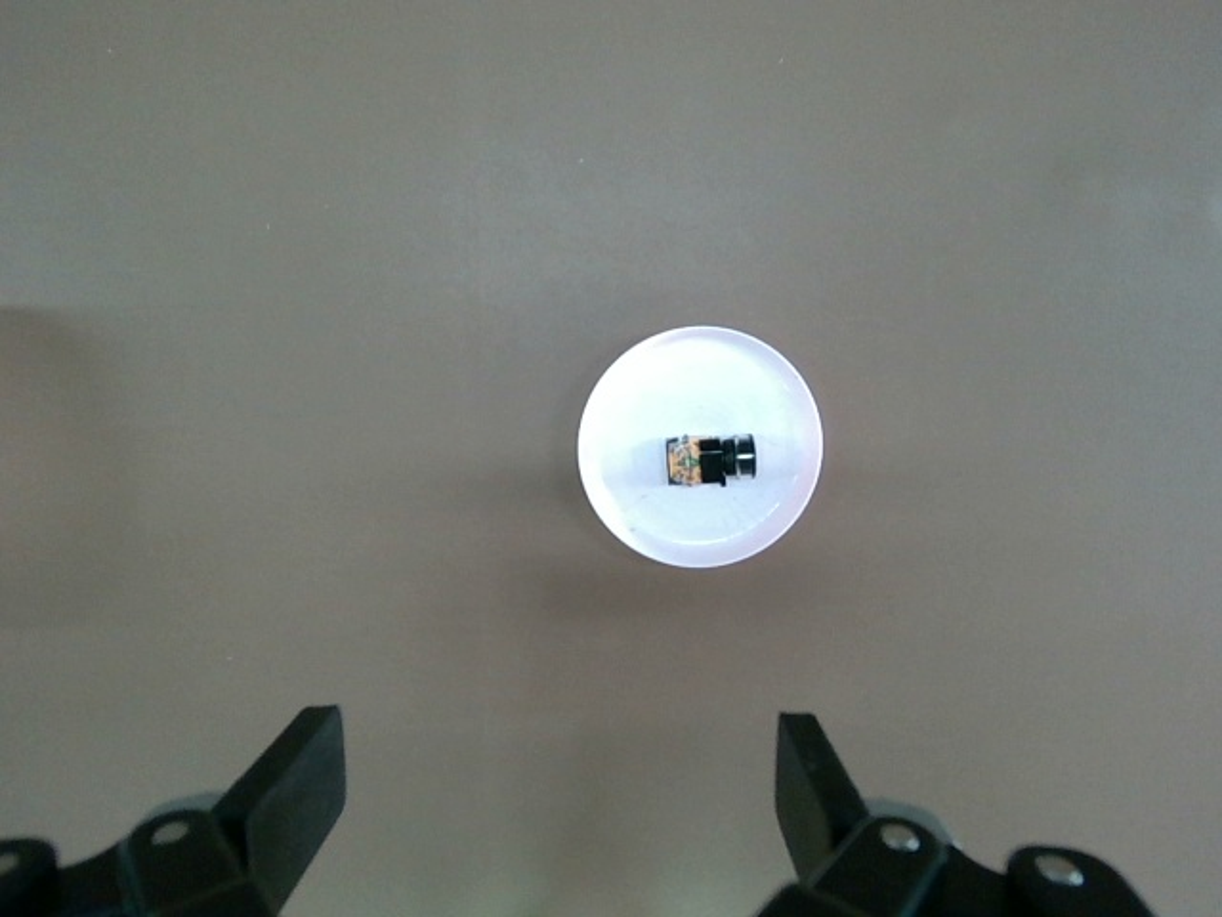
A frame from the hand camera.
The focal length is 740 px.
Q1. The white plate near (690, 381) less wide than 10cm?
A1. no

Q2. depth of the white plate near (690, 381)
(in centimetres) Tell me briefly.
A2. The z-distance from the camera to the white plate near (690, 381) is 56.6cm.

